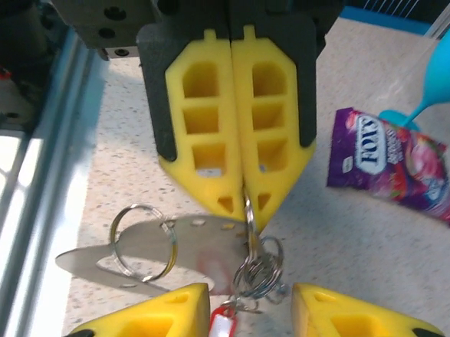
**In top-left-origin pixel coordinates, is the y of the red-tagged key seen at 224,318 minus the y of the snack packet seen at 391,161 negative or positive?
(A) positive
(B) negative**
A

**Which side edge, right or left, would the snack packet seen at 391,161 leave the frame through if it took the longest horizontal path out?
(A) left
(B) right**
A

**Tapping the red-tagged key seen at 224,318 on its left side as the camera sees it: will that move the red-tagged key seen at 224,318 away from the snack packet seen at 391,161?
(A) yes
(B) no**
B

